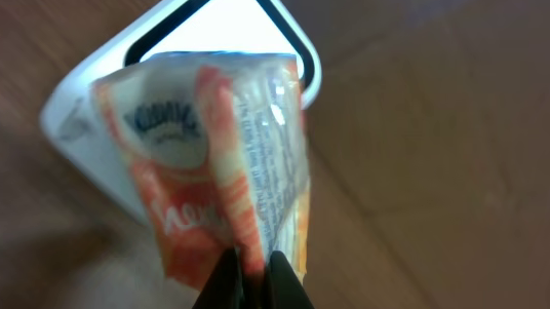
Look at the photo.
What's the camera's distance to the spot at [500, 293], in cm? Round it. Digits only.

31

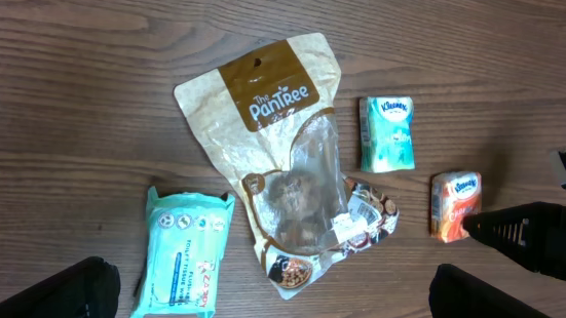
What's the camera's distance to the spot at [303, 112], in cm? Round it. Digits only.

29

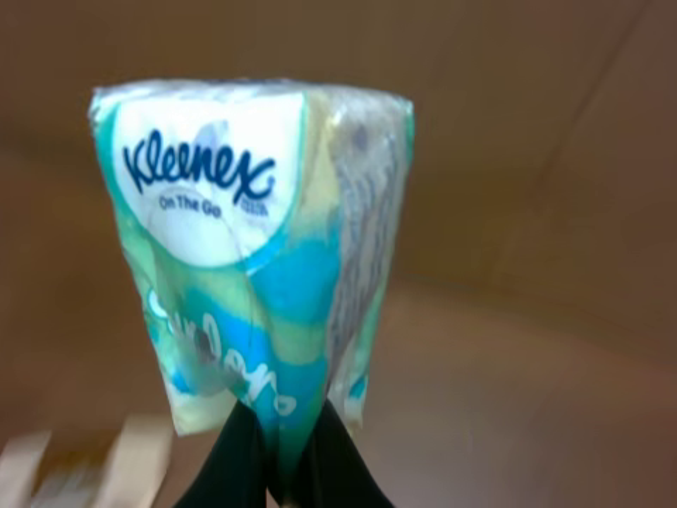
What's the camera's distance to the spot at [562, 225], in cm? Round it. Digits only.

44

